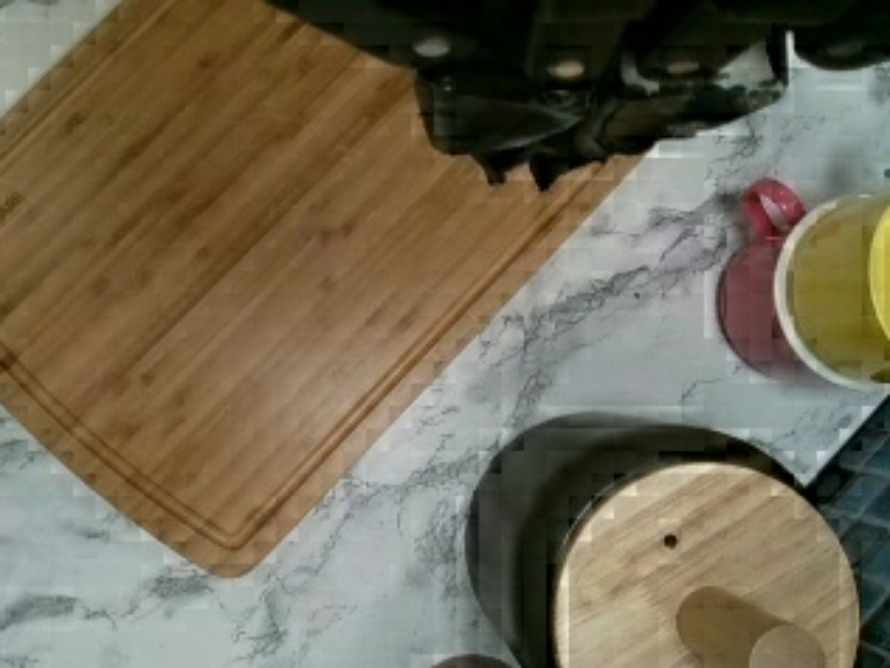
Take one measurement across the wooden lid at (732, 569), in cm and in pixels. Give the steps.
Real size ≈ 13.6 cm
Edges: (561, 569), (849, 569)
Apparent size = 849 − 561 = 288 px
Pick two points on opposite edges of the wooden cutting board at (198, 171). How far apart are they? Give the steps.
Real size ≈ 29.7 cm
Edges: (73, 53), (426, 385)
Apparent size = √((426 − 73)² + (385 − 53)²) = 485 px
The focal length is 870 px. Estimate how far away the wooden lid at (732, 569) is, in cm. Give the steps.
Depth = focal length × real size / apparent size = 870 × 13.6 / 288 = 41.1 cm
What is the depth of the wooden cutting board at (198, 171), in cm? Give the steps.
Depth = focal length × real size / apparent size = 870 × 29.7 / 485 = 53.3 cm
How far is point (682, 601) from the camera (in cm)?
39.2
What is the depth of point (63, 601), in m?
0.52
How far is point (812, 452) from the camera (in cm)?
56.5
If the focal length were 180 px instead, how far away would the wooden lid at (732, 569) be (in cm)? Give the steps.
Depth = focal length × real size / apparent size = 180 × 13.6 / 288 = 8.5 cm
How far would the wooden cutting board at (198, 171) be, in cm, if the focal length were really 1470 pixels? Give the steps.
Depth = focal length × real size / apparent size = 1470 × 29.7 / 485 = 90.0 cm
